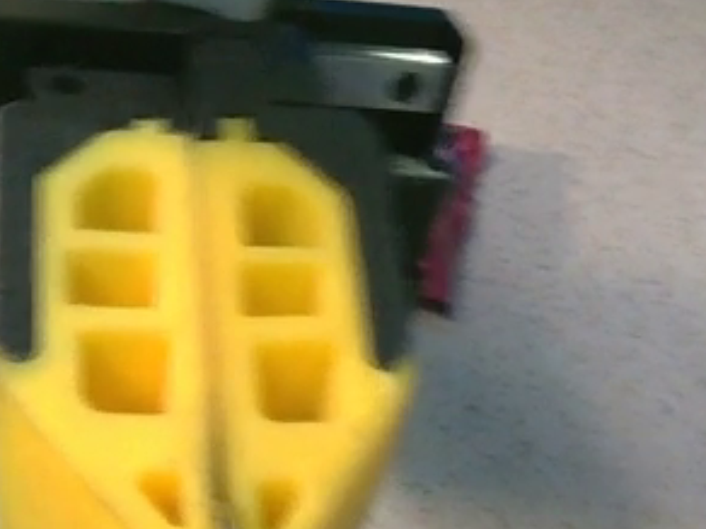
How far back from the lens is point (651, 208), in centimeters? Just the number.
49.7
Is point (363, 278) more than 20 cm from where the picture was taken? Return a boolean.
false
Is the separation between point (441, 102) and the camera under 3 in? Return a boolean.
false
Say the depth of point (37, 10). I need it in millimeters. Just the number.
131
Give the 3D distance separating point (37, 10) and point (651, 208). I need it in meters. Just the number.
0.413
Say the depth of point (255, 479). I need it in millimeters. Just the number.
101
